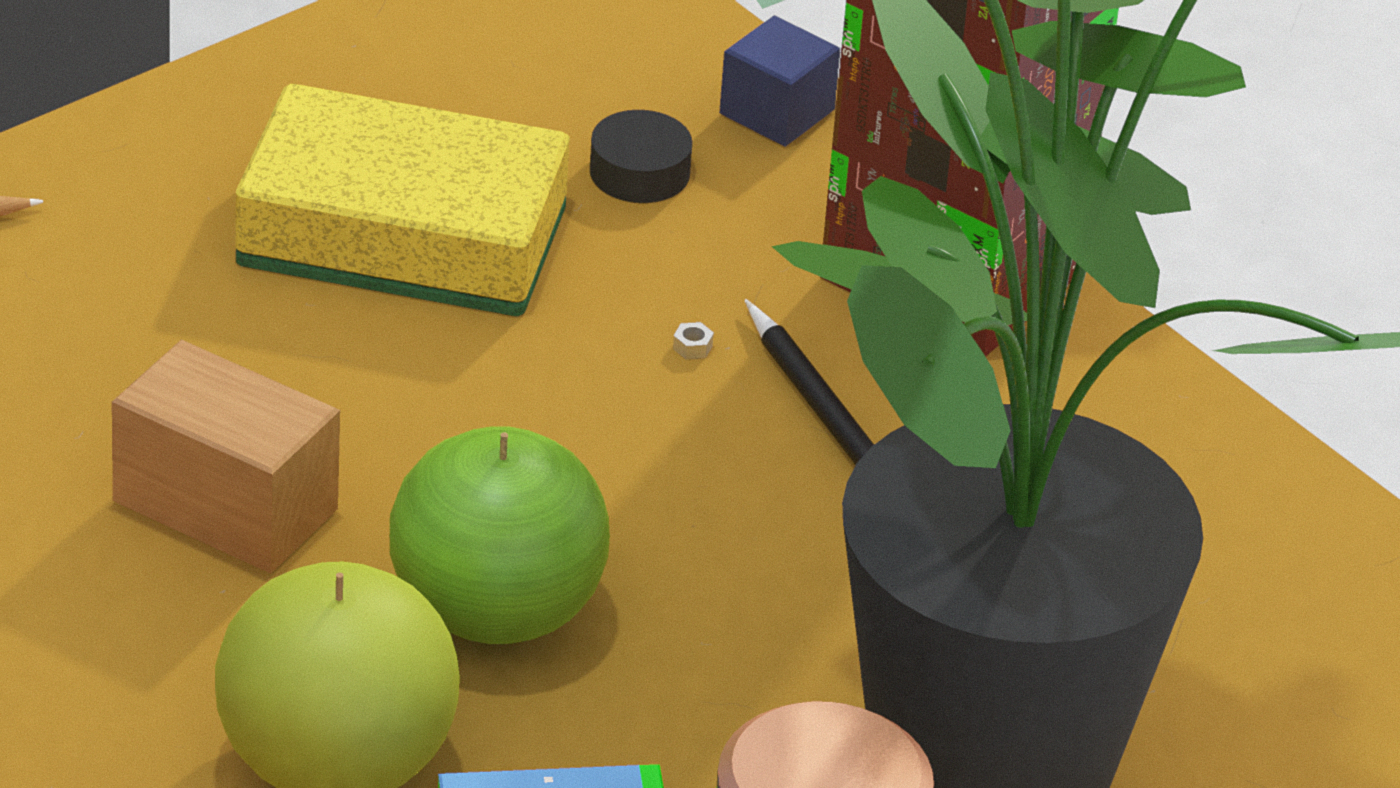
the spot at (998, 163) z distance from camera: 1.8 m.
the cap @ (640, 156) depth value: 2.1 m.
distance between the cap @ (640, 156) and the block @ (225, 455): 0.3 m.
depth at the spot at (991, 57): 1.9 m.
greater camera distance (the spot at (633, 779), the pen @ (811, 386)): The pen @ (811, 386).
